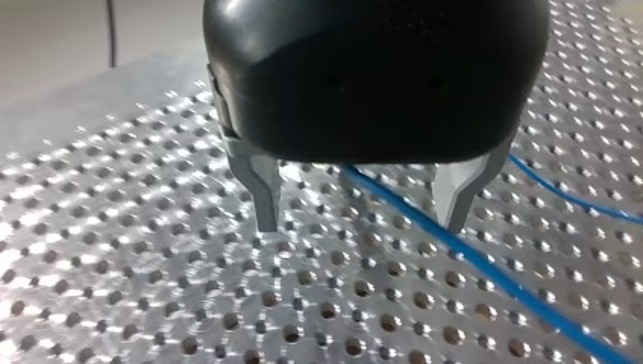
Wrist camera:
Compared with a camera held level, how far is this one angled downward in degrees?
50
